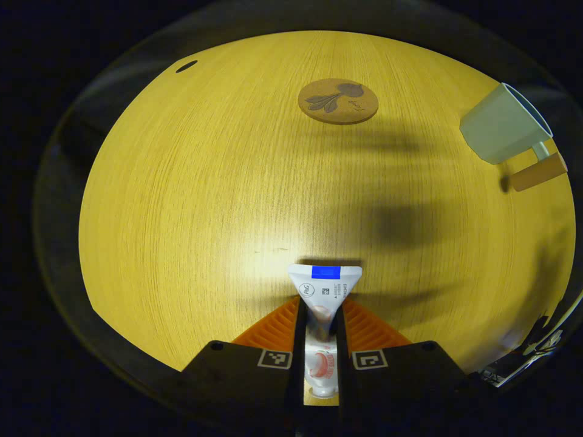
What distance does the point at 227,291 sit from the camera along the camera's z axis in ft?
0.486

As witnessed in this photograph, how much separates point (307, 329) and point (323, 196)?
0.115m

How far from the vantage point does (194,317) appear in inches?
5.84

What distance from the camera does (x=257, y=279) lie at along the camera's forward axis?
147 mm

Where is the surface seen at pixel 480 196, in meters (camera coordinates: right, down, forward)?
(0.194, -0.028, 0.129)

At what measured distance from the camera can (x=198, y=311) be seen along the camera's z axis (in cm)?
14.9

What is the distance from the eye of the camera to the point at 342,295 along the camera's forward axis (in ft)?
0.365

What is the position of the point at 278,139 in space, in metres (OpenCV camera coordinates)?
(-0.014, -0.083, 0.166)

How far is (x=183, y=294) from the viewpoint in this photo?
0.153 meters

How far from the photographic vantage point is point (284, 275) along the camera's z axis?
0.474 feet

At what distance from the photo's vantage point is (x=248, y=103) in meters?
0.181

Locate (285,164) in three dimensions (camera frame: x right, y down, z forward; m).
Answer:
(-0.006, -0.052, 0.161)

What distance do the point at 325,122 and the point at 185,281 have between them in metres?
0.214

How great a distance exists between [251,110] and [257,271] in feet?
0.601

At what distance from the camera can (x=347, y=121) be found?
15.7 cm

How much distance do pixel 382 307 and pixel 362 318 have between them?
0.141 feet

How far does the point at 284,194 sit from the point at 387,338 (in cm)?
13.5

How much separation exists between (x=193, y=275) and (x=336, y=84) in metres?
0.271
